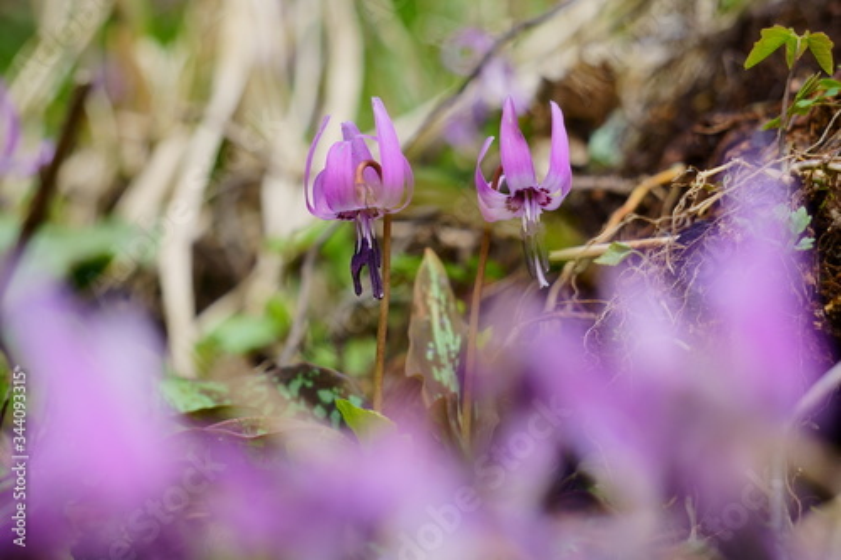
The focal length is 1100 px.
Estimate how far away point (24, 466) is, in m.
0.364
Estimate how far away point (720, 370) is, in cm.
35.7
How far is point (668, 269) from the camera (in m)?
0.377
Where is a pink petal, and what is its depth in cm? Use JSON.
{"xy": [391, 162], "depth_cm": 34.0}
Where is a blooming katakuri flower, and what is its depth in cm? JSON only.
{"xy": [360, 187], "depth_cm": 34.8}
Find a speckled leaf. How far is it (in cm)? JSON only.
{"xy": [434, 332], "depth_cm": 40.4}
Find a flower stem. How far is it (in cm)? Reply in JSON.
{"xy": [473, 340], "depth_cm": 37.1}
